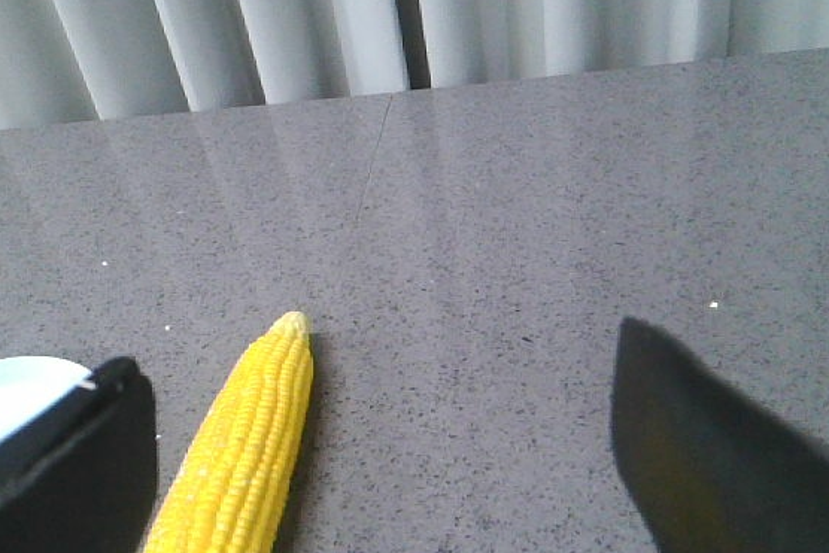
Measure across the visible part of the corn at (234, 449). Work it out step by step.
Real size ≈ 4.9 cm
Edges: (194, 438), (295, 466)
Size in the image = √((295 - 194)² + (466 - 438)²) = 105 px
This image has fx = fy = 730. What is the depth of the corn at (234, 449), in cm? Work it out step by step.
Distance = focal length · real size / size in the image = 730 · 4.9 / 105 = 34.1 cm
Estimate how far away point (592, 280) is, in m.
0.452
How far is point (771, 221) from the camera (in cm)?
47.1
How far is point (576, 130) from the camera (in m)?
0.611
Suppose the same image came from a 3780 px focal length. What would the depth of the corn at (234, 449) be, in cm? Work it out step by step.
Distance = focal length · real size / size in the image = 3780 · 4.9 / 105 = 176.4 cm
